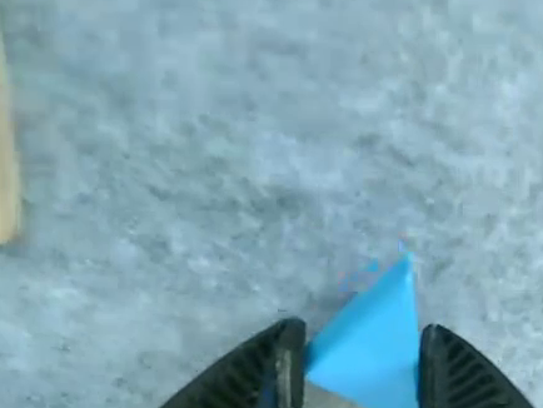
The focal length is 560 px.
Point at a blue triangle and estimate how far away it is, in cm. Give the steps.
Position in the image: (364, 356)
Edge pixels: (307, 350), (420, 343)
Size in the image = √((420 - 307)² + (350 - 343)²) = 113 px
True size ≈ 2.3 cm
Distance from the camera = focal length × true size / size in the image = 560 × 2.3 / 113 = 11.4 cm
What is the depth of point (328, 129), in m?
0.106
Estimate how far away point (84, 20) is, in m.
0.099
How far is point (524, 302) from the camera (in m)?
0.123
